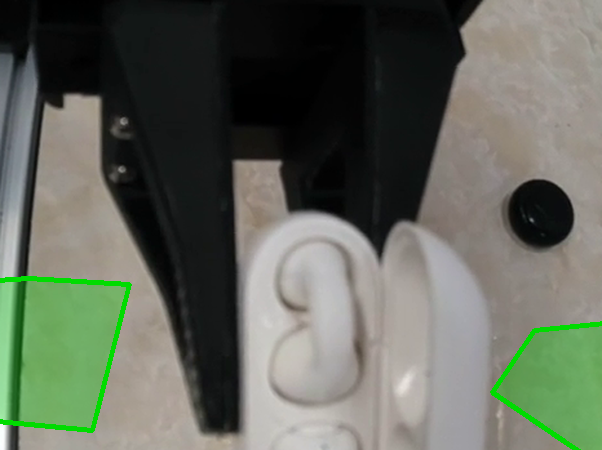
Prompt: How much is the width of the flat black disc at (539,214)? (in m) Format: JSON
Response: {"value_m": 0.049}

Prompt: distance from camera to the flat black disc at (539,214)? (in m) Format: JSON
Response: {"value_m": 0.442}

